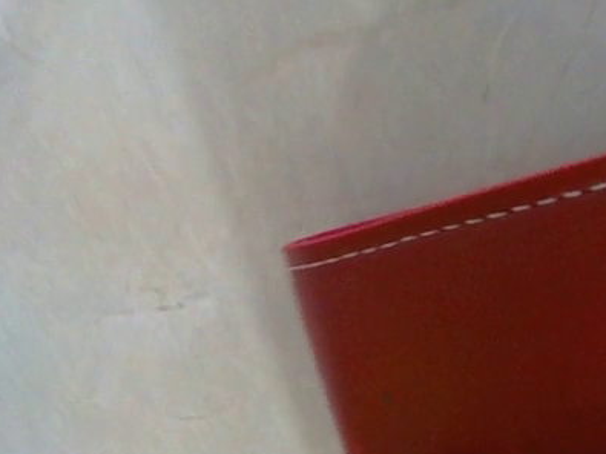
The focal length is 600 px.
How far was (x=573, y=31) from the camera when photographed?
3.33 inches

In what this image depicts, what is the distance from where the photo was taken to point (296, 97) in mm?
109

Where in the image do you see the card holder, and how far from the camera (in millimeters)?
[560, 358], 83 millimeters

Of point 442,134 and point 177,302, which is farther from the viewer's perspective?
point 177,302

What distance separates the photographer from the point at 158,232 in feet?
0.432

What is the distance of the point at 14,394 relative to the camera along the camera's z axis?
0.175 metres

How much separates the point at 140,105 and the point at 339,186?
48mm

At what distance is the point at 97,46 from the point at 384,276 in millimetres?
80

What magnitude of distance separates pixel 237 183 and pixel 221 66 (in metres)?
0.022

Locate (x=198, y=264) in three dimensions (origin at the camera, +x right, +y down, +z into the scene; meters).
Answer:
(-0.022, 0.008, 0.128)

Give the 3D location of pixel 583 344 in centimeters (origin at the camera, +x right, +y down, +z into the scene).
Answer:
(3.9, 1.6, 8.1)

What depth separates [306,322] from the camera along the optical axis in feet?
0.370

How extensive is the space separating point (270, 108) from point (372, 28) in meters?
0.023

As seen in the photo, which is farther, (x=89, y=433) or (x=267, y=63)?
(x=89, y=433)

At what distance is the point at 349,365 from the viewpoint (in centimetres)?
10.3

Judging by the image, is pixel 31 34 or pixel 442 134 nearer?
pixel 442 134

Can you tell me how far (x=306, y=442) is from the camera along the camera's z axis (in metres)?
0.122

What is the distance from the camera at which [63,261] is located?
0.151m
